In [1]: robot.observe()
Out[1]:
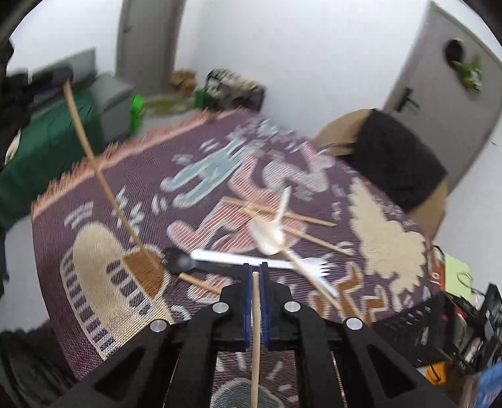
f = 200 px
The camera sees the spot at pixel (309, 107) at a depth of 1.583 meters.
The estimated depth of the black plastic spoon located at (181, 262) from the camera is 0.217 meters.
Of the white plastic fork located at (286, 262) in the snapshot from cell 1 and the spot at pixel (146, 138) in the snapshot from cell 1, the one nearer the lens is the white plastic fork located at (286, 262) in the snapshot from cell 1.
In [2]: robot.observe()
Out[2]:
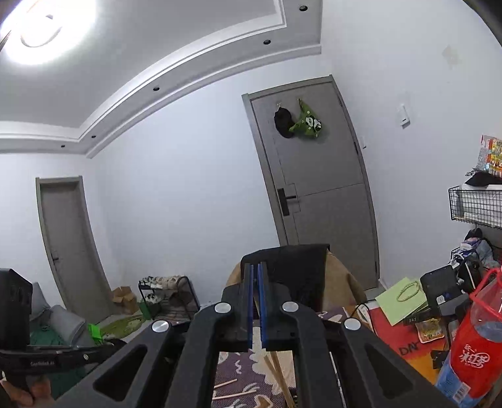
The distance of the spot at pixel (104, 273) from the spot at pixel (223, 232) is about 1.928 meters.
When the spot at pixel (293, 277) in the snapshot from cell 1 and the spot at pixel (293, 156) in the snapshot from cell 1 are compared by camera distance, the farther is the spot at pixel (293, 156) in the snapshot from cell 1.
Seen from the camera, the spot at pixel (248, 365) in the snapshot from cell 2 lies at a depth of 0.361 meters.
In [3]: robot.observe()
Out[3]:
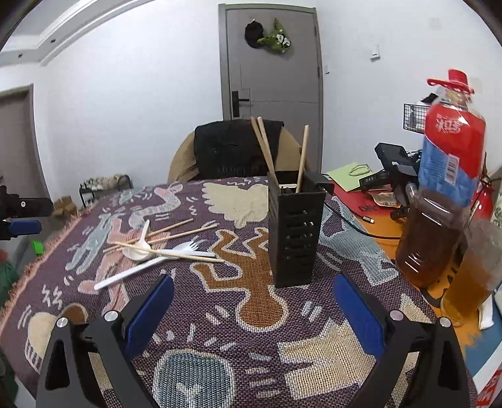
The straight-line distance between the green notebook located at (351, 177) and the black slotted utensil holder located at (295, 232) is 0.437 meters.
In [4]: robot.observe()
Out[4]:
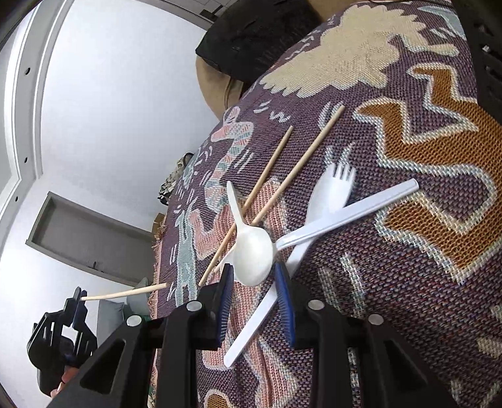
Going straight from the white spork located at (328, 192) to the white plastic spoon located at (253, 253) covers 0.069 meters.
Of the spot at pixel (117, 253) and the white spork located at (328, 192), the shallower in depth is the white spork located at (328, 192).
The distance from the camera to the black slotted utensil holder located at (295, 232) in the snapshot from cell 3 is 0.196 meters.
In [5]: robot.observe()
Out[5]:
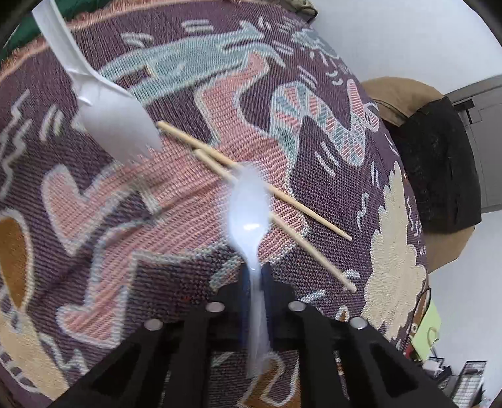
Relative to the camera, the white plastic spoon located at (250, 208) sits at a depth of 0.134 meters.
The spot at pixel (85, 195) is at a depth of 0.094 meters.
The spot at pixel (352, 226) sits 0.187 meters from the camera.
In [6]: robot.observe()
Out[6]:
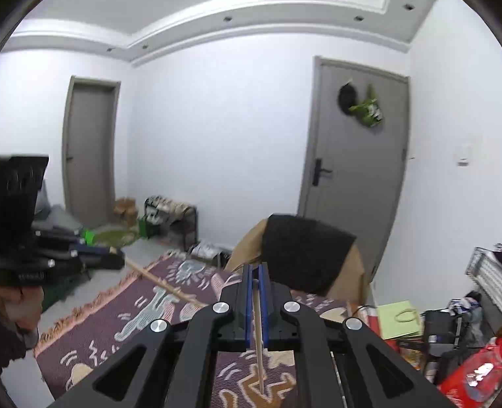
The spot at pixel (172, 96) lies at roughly 1.908 meters from the camera.
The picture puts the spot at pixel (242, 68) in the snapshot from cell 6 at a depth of 1.604 meters.
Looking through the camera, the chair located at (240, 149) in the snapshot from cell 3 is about 0.649 meters away.
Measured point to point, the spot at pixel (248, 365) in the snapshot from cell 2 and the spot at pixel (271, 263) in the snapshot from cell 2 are 0.371 meters apart.
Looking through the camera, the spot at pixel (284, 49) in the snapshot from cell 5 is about 0.202 meters away.
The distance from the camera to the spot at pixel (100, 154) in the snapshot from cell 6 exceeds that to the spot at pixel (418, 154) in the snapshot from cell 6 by 1.015 meters.
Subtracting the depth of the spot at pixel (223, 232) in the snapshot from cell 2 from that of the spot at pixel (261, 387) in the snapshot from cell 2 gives -1.572 meters.
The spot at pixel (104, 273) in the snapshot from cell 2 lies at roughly 2.134 meters from the camera.
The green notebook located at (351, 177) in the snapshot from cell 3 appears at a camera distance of 0.538 meters.
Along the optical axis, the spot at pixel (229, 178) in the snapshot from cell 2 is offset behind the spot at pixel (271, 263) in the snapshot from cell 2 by 1.121 meters.
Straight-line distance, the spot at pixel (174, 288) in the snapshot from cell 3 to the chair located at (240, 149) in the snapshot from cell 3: 0.511 meters.
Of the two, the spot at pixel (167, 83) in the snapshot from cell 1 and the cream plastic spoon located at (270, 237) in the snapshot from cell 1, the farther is the spot at pixel (167, 83) in the snapshot from cell 1.
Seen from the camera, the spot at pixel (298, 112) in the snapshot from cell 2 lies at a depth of 1.621 meters.
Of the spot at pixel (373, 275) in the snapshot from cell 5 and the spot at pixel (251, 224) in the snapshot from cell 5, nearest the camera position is the spot at pixel (251, 224) in the snapshot from cell 5.
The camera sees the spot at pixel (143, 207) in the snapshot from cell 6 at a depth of 2.405 meters.
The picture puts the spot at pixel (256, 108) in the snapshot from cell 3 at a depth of 1.608 meters.
